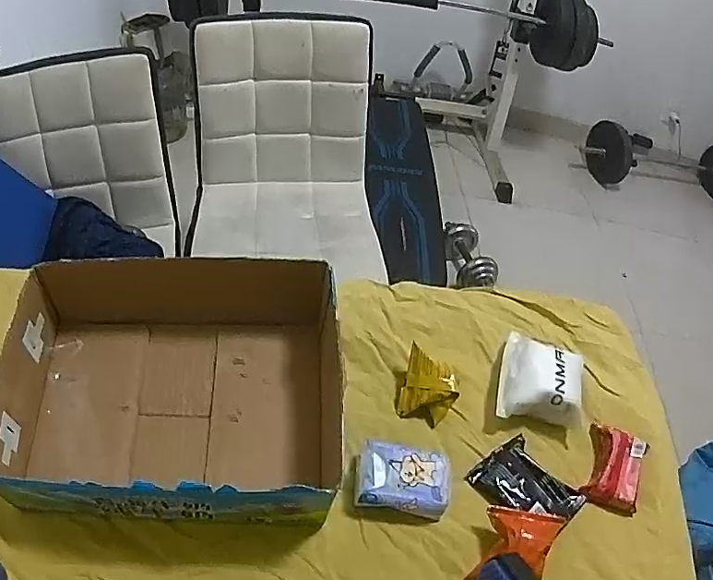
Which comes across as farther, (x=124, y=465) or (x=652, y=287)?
(x=652, y=287)

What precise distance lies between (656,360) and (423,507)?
5.152ft

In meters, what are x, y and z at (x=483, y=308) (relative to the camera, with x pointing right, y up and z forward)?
(0.173, -0.020, 0.756)

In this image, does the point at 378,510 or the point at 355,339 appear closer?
the point at 378,510

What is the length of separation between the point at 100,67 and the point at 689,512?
1407 millimetres

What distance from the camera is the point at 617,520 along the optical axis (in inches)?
22.58

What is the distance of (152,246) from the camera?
3.776 ft

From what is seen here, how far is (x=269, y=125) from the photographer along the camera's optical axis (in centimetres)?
128.1

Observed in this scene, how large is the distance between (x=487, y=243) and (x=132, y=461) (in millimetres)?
1657

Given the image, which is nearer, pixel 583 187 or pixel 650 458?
pixel 650 458

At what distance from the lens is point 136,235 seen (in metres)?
1.169

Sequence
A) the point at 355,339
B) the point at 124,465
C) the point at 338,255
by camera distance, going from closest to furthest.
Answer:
the point at 124,465 < the point at 355,339 < the point at 338,255

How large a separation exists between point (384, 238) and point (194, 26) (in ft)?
2.825

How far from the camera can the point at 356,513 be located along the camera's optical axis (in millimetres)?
545

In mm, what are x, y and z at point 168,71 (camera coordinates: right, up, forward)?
(-686, 879, 2016)

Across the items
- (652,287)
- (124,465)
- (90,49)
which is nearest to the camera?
(124,465)

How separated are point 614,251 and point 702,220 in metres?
0.809

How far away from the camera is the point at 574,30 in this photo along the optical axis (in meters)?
1.757

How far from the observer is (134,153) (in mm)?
1114

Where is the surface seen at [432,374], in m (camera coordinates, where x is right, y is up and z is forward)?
(0.086, -0.092, 0.629)

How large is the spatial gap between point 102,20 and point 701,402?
2406mm

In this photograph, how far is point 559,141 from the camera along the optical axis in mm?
2594

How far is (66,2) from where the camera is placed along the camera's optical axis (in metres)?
1.354
